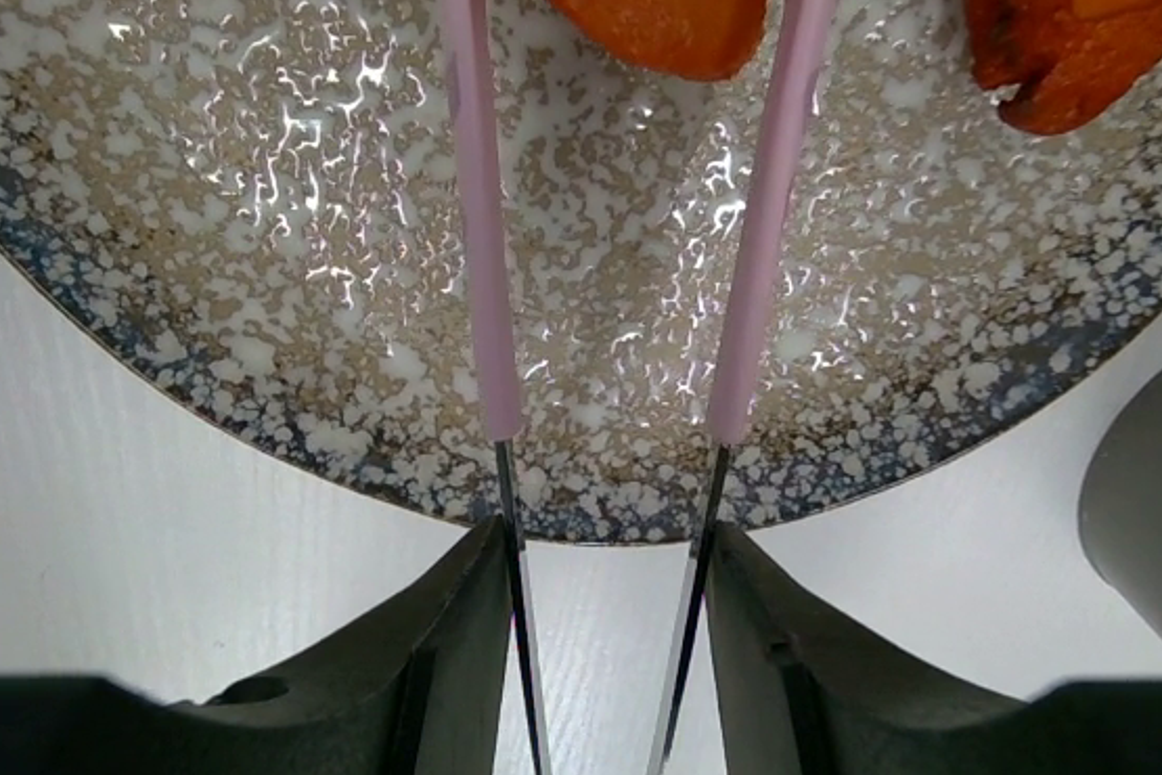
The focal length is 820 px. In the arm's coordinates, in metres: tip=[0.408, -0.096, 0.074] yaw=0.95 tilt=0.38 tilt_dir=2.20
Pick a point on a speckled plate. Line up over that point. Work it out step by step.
Speckled plate: at (199, 139)
Going straight down, the gripper lands at: (589, 411)
Error right in the image ≈ -0.075 m
Error up in the image ≈ 0.062 m
Image right, in the arm's axes = (cos(yaw), sin(yaw)) = (cos(0.95), sin(0.95)) = (0.582, 0.813)
Image up, in the arm's axes = (-sin(yaw), cos(yaw)) = (-0.813, 0.582)
Move = error right · image right + error up · image up = -0.075 · (0.582, 0.813) + 0.062 · (-0.813, 0.582) = (-0.094, -0.025) m
Goal = tip + move = (0.408, -0.096) + (-0.094, -0.025) = (0.314, -0.121) m
Distance to move = √((-0.094)² + (-0.025)²) = 0.097 m
Already lined up (within 0.02 m)? 0.097 ≥ 0.02, so no
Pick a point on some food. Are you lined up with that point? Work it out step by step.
Food: at (1070, 3)
Going straight down, the gripper lands at: (589, 411)
Error right in the image ≈ 0.078 m
Error up in the image ≈ 0.087 m
Image right, in the arm's axes = (cos(yaw), sin(yaw)) = (cos(0.95), sin(0.95)) = (0.582, 0.813)
Image up, in the arm's axes = (-sin(yaw), cos(yaw)) = (-0.813, 0.582)
Move = error right · image right + error up · image up = 0.078 · (0.582, 0.813) + 0.087 · (-0.813, 0.582) = (-0.025, 0.114) m
Goal = tip + move = (0.408, -0.096) + (-0.025, 0.114) = (0.383, 0.018) m
Distance to move = √((-0.025)² + 0.114²) = 0.117 m
Lined up (within 0.02 m)? 0.117 ≥ 0.02, so no
